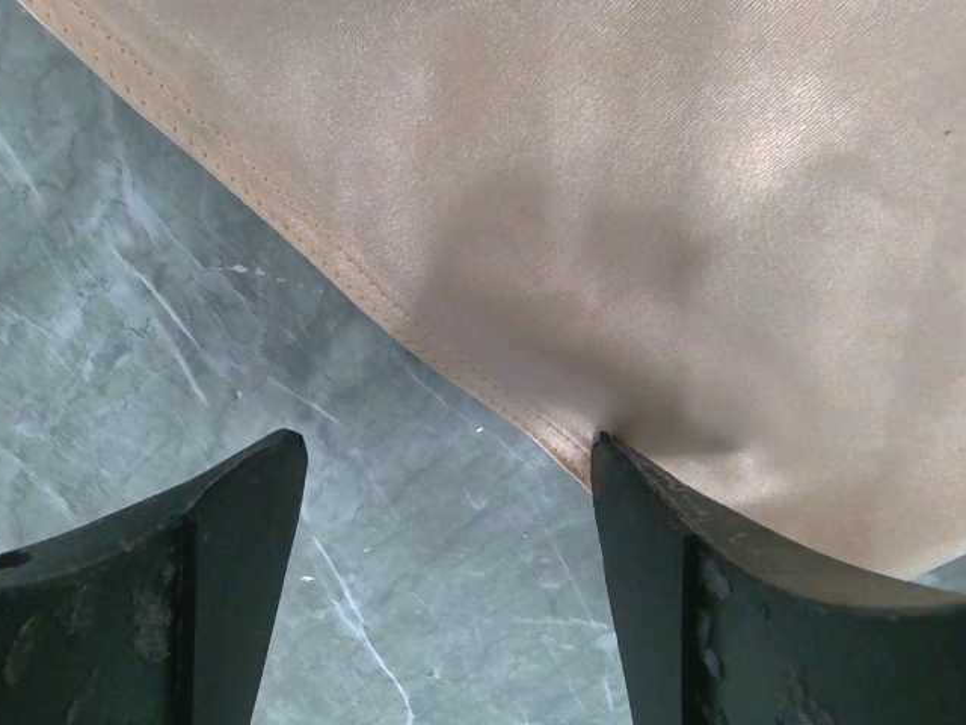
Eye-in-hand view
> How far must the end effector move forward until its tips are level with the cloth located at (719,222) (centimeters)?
1.8cm.
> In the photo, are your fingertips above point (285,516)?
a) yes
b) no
a
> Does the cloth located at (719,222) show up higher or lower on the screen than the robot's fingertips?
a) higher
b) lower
a
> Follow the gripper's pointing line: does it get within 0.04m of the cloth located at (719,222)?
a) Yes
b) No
b
